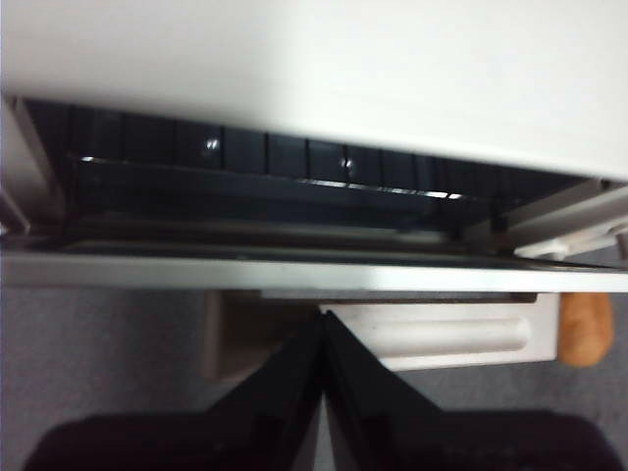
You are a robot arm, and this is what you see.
The spot at (387, 57) sits 14cm from the camera.
From the viewpoint, the spot at (181, 16) is farther than the spot at (357, 429) by approximately 4cm.
Straight-line distance, the spot at (367, 386) to the spot at (46, 134): 14cm.
As far as I can tell, the spot at (46, 134) is 15cm from the camera.
Seen from the camera, the spot at (317, 134) lies at a depth of 13cm.
As far as I can tell, the spot at (367, 386) is 9cm from the camera.
From where the picture was taken, the spot at (478, 120) is about 15cm away.
